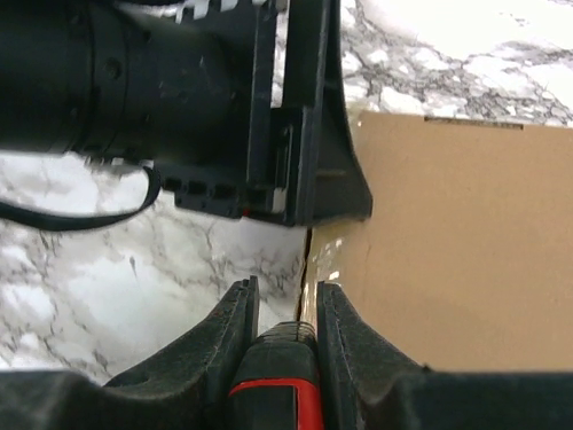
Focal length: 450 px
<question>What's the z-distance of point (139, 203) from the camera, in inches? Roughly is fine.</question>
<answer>13 in</answer>
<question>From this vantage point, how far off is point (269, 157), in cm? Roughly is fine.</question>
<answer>19 cm</answer>
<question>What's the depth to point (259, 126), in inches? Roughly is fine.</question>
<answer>7 in</answer>
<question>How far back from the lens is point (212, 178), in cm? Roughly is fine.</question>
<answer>19 cm</answer>
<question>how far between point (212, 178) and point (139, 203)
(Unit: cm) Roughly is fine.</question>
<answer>16 cm</answer>
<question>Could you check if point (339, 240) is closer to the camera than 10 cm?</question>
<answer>no</answer>
